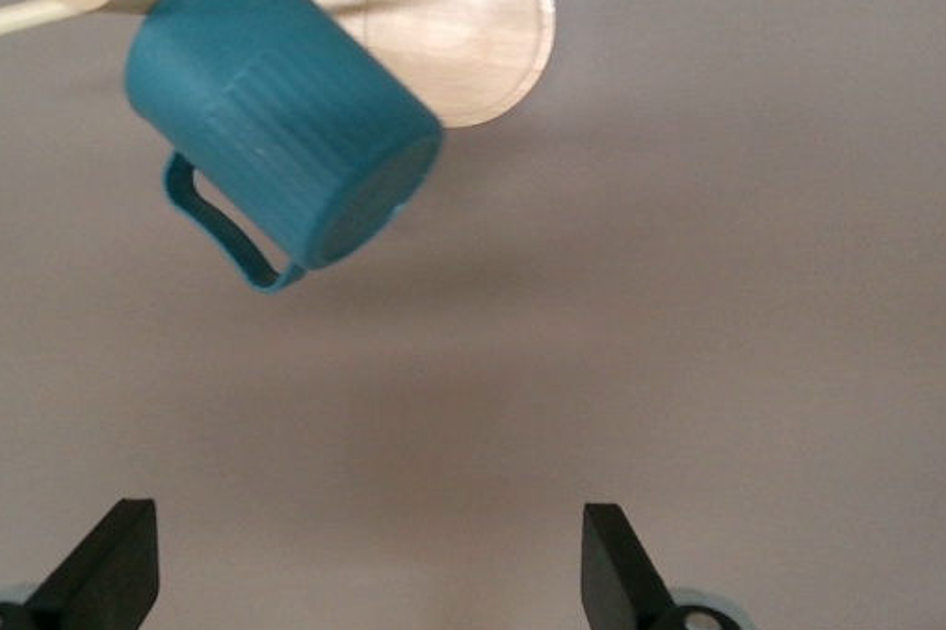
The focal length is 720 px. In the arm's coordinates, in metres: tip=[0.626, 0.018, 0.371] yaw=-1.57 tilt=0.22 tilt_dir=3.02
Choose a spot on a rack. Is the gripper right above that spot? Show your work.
Rack: pixel (432, 13)
Where the gripper would land: (418, 170)
Gap right in the picture ≈ 0.011 m
Gap up in the picture ≈ 0.109 m
Picture right, in the arm's axes = (cos(yaw), sin(yaw)) = (cos(-1.57), sin(-1.57)) = (0.001, -1.000)
Picture up, in the arm's axes = (-sin(yaw), cos(yaw)) = (1.000, 0.001)
Move = gap right × picture right + gap up × picture up = 0.011 × (0.001, -1.000) + 0.109 × (1.000, 0.001) = (0.109, -0.011) m
Goal = tip + move = (0.626, 0.018) + (0.109, -0.011) = (0.735, 0.007) m
Length of the move = √(0.109² + (-0.011)²) = 0.110 m
Lined up (within 0.02 m)? 0.110 ≥ 0.02, so no
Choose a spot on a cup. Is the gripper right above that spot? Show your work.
Cup: pixel (285, 136)
Where the gripper would land: (418, 170)
Gap right in the picture ≈ -0.035 m
Gap up in the picture ≈ 0.071 m
Picture right, in the arm's axes = (cos(yaw), sin(yaw)) = (cos(-1.57), sin(-1.57)) = (0.001, -1.000)
Picture up, in the arm's axes = (-sin(yaw), cos(yaw)) = (1.000, 0.001)
Move = gap right × picture right + gap up × picture up = -0.035 × (0.001, -1.000) + 0.071 × (1.000, 0.001) = (0.071, 0.035) m
Goal = tip + move = (0.626, 0.018) + (0.071, 0.035) = (0.697, 0.053) m
Length of the move = √(0.071² + 0.035²) = 0.079 m
Lined up (within 0.02 m)? 0.079 ≥ 0.02, so no
